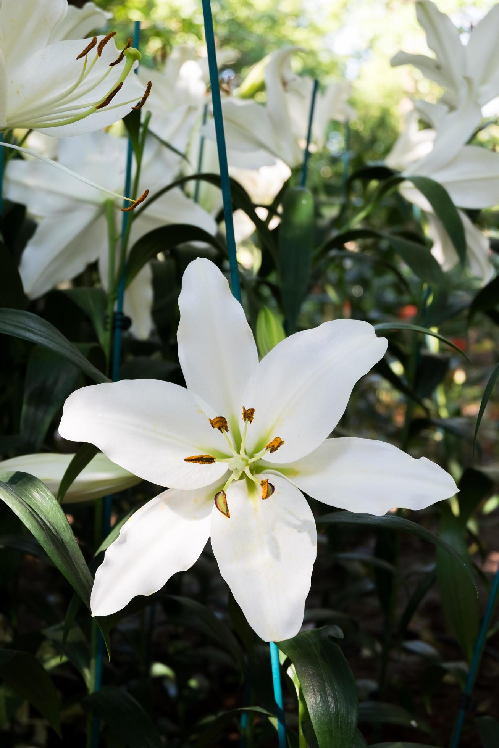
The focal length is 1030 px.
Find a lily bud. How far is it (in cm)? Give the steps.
Pixel: (268, 331)
Endpoints: (265, 355), (268, 307)
Apparent size = √((268 - 265)² + (355 - 307)²) = 48 px
True size ≈ 2.7 cm
Depth = focal length × true size / apparent size = 1030 × 2.7 / 48 = 57.9 cm
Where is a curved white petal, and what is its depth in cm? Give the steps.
Pixel: (369, 476)
Endpoints: (280, 467), (456, 487)
Apparent size = √((456 - 280)² + (487 - 467)²) = 177 px
True size ≈ 8.6 cm
Depth = focal length × true size / apparent size = 1030 × 8.6 / 177 = 50.0 cm
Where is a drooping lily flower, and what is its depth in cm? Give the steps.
Pixel: (241, 456)
Endpoints: (92, 597), (373, 334)
Apparent size = √((373 - 92)² + (597 - 334)²) = 385 px
True size ≈ 19.0 cm
Depth = focal length × true size / apparent size = 1030 × 19.0 / 385 = 50.8 cm
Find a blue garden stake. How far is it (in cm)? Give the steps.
Pixel: (309, 134)
Endpoints: (302, 186), (315, 78)
Apparent size = √((315 - 302)² + (186 - 78)²) = 109 px
True size ≈ 8.3 cm
Depth = focal length × true size / apparent size = 1030 × 8.3 / 109 = 78.4 cm
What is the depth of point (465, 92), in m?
0.751
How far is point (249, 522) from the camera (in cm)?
50.6
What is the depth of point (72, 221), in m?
0.729
